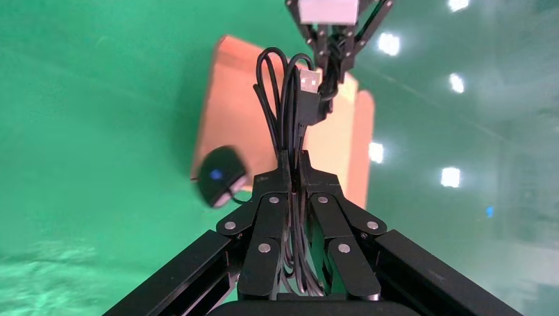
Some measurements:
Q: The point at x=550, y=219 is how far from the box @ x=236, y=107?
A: 137 centimetres
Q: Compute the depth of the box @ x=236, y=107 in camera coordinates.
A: 54 centimetres
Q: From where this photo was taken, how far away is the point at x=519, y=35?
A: 118 centimetres
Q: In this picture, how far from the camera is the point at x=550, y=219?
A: 120 centimetres
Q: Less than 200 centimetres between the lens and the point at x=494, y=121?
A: yes
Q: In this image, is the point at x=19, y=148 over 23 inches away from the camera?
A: no
